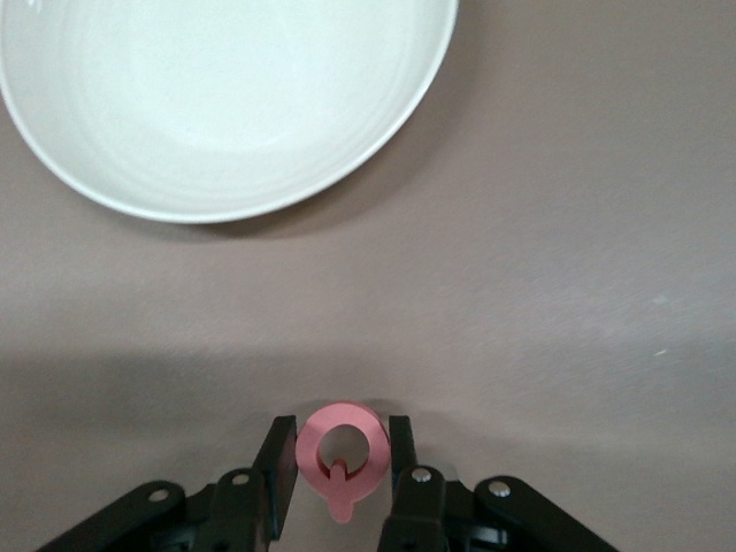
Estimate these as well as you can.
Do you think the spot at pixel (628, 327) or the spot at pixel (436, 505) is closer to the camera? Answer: the spot at pixel (436, 505)
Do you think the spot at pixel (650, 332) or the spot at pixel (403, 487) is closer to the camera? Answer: the spot at pixel (403, 487)
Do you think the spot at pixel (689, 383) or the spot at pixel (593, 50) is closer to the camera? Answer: the spot at pixel (689, 383)
